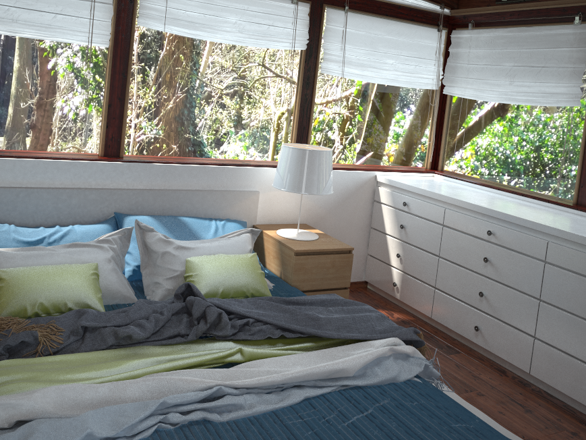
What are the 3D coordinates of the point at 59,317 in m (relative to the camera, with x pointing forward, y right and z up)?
(2.57, -0.99, -0.41)

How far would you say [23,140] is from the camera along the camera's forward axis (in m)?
3.39

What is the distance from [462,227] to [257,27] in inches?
74.0

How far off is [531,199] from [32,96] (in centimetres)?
326

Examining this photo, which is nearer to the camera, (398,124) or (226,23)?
(226,23)

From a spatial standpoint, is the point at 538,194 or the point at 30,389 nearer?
the point at 30,389

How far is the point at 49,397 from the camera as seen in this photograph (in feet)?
6.56

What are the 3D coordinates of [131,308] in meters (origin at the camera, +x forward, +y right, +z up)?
(2.60, -0.69, -0.37)

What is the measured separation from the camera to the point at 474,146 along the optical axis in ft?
15.1

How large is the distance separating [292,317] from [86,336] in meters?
0.88

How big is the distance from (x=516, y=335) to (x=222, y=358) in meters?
1.84

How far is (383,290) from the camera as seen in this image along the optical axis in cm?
450

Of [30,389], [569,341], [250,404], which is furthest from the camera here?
[569,341]

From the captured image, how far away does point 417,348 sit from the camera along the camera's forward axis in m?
2.87

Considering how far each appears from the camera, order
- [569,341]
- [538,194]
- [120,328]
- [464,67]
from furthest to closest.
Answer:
1. [464,67]
2. [538,194]
3. [569,341]
4. [120,328]

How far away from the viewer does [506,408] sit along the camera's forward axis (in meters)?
3.14

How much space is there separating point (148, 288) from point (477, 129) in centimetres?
281

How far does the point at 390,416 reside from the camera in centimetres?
232

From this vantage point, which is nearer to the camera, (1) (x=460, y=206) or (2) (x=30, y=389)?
(2) (x=30, y=389)

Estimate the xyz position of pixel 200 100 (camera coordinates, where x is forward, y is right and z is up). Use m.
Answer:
(3.85, -0.62, 0.79)

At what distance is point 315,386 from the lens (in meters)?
2.45

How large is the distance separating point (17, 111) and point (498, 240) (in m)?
2.91

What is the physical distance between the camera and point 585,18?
12.2 ft
